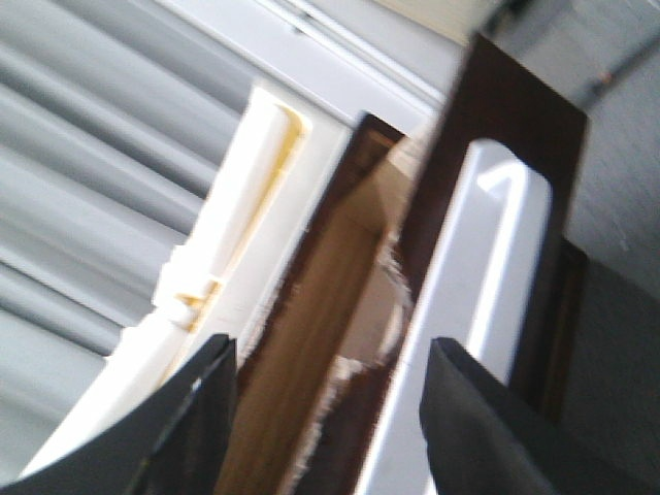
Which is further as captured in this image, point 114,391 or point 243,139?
point 243,139

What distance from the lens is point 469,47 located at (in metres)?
0.26

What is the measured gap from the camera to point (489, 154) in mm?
230

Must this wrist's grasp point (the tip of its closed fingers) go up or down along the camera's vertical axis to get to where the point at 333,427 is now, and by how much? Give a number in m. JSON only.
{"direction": "down", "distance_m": 0.035}

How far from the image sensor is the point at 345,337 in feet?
1.37

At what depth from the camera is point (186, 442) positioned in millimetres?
77

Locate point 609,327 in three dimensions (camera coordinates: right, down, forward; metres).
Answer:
(0.185, 0.066, 0.339)

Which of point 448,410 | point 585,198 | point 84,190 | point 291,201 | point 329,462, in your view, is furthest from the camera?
point 84,190

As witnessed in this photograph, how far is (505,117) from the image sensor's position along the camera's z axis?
0.822 ft

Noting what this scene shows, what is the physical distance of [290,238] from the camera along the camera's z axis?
318 millimetres

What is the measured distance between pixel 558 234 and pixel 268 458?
0.27m

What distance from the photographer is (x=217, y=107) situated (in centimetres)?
93.1

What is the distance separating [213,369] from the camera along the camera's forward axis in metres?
0.09

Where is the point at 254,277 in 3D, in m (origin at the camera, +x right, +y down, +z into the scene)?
(-0.046, 0.030, 0.303)

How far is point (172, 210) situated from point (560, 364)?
678 mm

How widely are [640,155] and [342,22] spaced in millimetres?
854

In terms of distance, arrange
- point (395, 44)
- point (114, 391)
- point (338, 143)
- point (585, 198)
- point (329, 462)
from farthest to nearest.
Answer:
1. point (395, 44)
2. point (585, 198)
3. point (338, 143)
4. point (114, 391)
5. point (329, 462)

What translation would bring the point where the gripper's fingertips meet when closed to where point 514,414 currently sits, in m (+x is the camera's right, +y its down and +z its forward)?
(0.030, -0.003, -0.034)

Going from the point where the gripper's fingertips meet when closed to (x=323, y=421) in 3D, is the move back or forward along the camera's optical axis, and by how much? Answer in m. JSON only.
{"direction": "forward", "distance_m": 0.056}

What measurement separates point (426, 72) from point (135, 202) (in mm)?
695

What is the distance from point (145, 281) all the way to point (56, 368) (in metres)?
0.17

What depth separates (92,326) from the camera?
0.74 metres

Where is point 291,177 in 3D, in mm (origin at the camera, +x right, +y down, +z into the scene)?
(-26, -32, 330)

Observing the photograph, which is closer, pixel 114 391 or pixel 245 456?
pixel 114 391

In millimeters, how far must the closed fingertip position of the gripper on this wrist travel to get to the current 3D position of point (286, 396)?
297

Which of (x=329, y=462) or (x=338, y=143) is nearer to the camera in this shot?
(x=329, y=462)

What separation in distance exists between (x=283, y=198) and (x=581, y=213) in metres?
0.27
